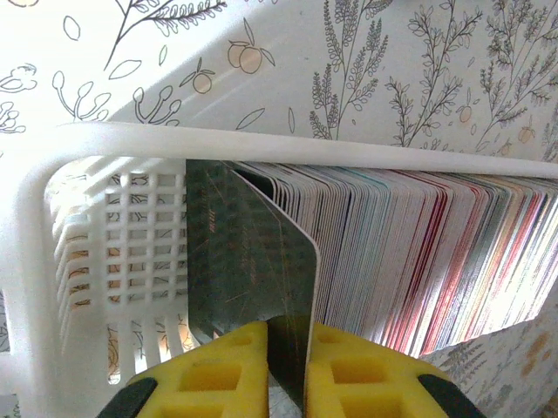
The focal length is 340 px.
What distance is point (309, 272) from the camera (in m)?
0.072

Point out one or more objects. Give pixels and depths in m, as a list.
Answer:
- credit cards (418, 252): 0.127 m
- dark green card (248, 252): 0.096 m
- white tray (114, 140): 0.080 m

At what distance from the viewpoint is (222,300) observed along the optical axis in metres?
0.119

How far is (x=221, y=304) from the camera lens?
0.121 m

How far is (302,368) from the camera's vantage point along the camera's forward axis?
0.071 meters

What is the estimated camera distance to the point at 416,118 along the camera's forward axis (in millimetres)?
176

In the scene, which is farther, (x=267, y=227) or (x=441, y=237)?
(x=441, y=237)

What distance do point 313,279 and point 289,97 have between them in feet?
0.304

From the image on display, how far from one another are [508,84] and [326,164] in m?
0.159

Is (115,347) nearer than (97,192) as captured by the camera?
No

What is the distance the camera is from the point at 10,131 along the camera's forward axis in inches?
4.08

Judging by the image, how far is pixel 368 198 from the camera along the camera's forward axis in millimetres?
105

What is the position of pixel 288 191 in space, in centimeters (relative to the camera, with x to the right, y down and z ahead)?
(0.2, -0.5, 9.0)

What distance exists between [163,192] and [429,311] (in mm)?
122

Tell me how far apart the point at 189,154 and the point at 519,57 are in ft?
0.669

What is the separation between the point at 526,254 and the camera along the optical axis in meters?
0.169

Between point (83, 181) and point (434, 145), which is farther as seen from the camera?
point (434, 145)

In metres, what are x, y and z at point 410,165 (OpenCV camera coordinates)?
(0.048, -0.016, 0.127)
